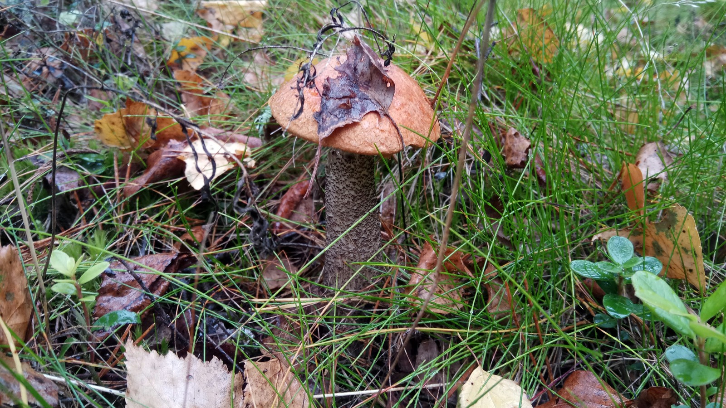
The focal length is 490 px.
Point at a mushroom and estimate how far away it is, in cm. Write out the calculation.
Pixel: (354, 155)
Endpoints: (348, 288), (359, 40)
Size in pixels = √((359 - 348)² + (288 - 40)²) = 248 px
Actual size ≈ 12.6 cm
Distance from the camera = focal length · actual size / size in pixels = 490 · 12.6 / 248 = 24.9 cm
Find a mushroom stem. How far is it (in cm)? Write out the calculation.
Pixel: (345, 215)
Endpoints: (349, 289), (350, 154)
Size in pixels = √((350 - 349)² + (289 - 154)²) = 135 px
Actual size ≈ 7.9 cm
Distance from the camera = focal length · actual size / size in pixels = 490 · 7.9 / 135 = 28.7 cm
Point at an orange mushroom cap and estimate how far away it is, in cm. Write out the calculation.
Pixel: (370, 125)
Endpoints: (269, 104), (438, 123)
Size in pixels = √((438 - 269)² + (123 - 104)²) = 170 px
Actual size ≈ 8.1 cm
Distance from the camera = focal length · actual size / size in pixels = 490 · 8.1 / 170 = 23.3 cm
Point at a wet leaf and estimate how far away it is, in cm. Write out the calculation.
Pixel: (354, 90)
Endpoints: (319, 138), (378, 57)
Size in pixels = √((378 - 319)² + (138 - 57)²) = 100 px
Actual size ≈ 4.8 cm
Distance from the camera = focal length · actual size / size in pixels = 490 · 4.8 / 100 = 23.5 cm
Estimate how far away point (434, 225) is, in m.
0.31
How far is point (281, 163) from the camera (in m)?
0.36
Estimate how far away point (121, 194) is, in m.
0.32
